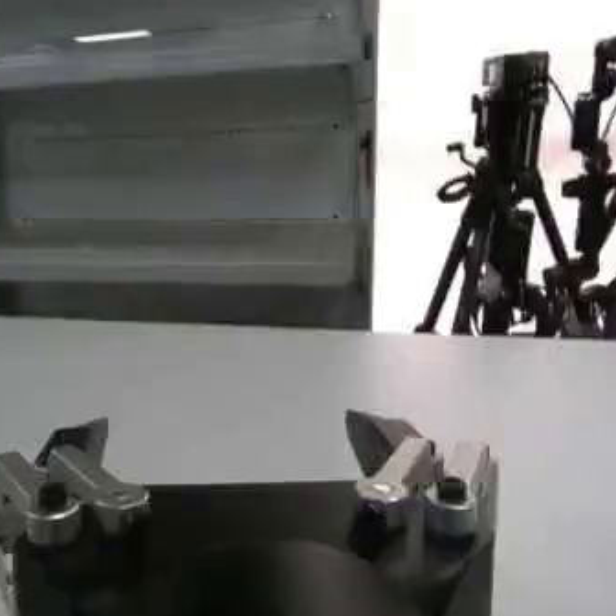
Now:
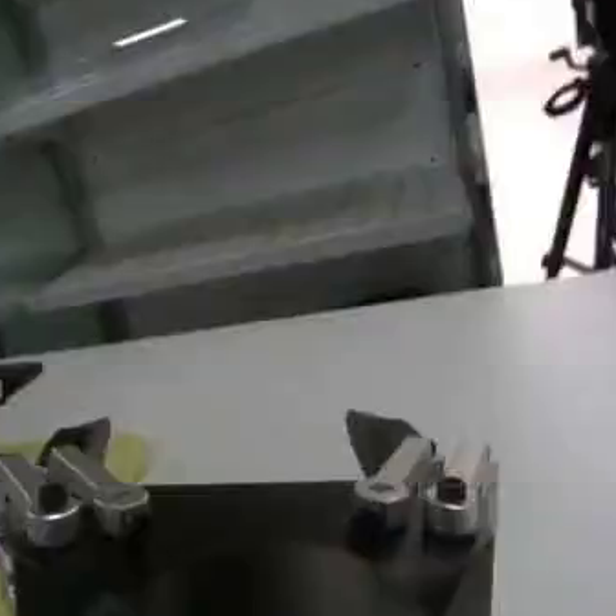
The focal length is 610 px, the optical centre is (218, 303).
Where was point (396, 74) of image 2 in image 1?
[318, 130]
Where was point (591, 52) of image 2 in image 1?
[483, 152]
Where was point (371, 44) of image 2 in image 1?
[300, 98]
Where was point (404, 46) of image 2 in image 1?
[329, 107]
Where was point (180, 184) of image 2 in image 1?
[98, 185]
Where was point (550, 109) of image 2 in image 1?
[442, 195]
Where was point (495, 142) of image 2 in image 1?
[393, 212]
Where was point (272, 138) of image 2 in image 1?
[194, 162]
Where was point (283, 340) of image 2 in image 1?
[144, 343]
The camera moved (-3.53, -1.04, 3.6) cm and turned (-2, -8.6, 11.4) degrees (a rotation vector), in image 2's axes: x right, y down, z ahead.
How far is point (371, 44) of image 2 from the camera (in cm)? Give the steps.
Same point in image 1: (300, 98)
Lens distortion: small
Without the rotation = (300, 98) rotated by (2, 8.6, -11.4) degrees = (350, 46)
Shift in x = 350 - 371 = -21 px
Pixels from centre = 350 - 218 = 132 px
Depth = (focal length · move right - pixels from centre · move ahead) / shift = (610 · (-3.53) - 132 · 3.6) / (-21) = (-2153.3 - 475.2) / (-21) = -2628.5 / (-21) = 125.2 cm
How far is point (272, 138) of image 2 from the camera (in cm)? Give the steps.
Same point in image 1: (194, 162)
Lens distortion: small
Without the rotation = (194, 162) rotated by (2, 8.6, -11.4) degrees = (255, 138)
Shift in x = 255 - 272 = -17 px
Pixels from centre = 255 - 218 = 37 px
Depth = (focal length · move right - pixels from centre · move ahead) / shift = (610 · (-3.53) - 37 · 3.6) / (-17) = (-2153.3 - 133.2) / (-17) = -2286.5 / (-17) = 134.5 cm
